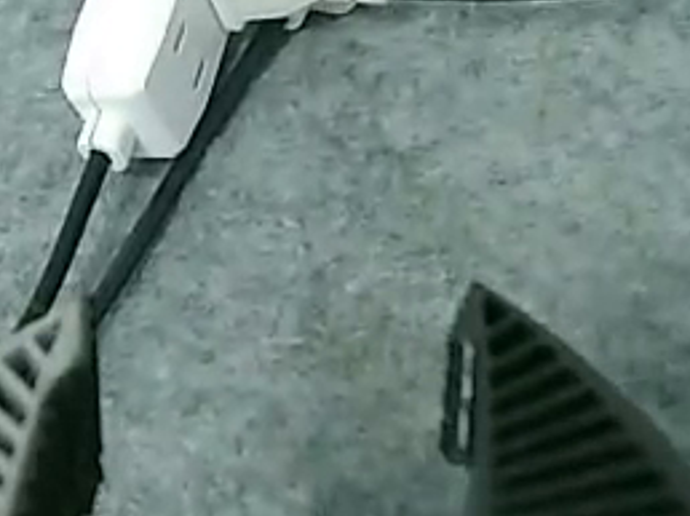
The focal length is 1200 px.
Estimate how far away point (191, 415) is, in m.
0.219
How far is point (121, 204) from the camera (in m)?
0.255
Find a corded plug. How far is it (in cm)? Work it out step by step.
Location: (151, 38)
Edges: (80, 11), (219, 60)
Span in pixels = √((219 − 80)² + (60 − 11)²) = 147 px
True span ≈ 3.1 cm
Depth = focal length × true span / span in pixels = 1200 × 3.1 / 147 = 25.3 cm
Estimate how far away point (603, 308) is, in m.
0.210
